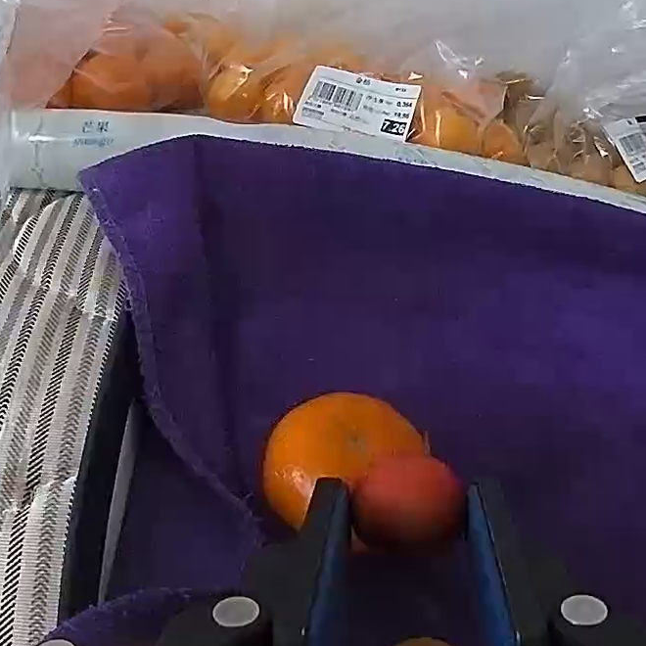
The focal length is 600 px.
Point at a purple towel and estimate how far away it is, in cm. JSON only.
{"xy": [514, 301], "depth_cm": 23.2}
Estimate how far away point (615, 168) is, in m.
0.30
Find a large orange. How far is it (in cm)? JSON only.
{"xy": [317, 441], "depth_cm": 13.6}
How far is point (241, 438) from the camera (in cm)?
15.8
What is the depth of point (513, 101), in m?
0.32
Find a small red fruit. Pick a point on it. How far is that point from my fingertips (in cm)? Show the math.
Where the fingertips would meet: pixel (405, 499), depth ≈ 13.1 cm
Small red fruit: pixel (407, 500), depth ≈ 11.4 cm
Forward = object depth − fingertip depth = 11.4 − 13.1 = -1.7 cm
Right of the fingertips ≈ 0.0 cm
Down from the fingertips ≈ -0.4 cm
Distance = √(forward² + right² + down²) = √((-1.7)² + 0.0² + (-0.4)²) = 1.7 cm
